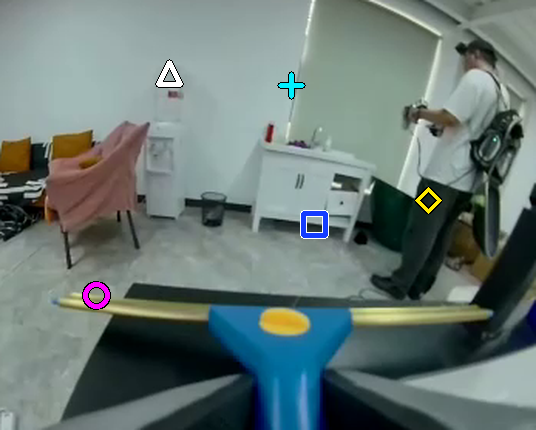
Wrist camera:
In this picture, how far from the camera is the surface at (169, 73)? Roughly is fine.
5 feet.
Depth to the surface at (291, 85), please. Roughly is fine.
6 feet.
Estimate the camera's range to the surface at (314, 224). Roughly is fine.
7 feet.
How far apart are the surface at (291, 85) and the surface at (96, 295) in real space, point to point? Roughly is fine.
7 feet.
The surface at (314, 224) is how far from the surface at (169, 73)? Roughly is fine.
6 feet.
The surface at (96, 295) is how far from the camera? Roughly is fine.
3 feet.
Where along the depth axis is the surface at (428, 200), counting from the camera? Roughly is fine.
4 feet.
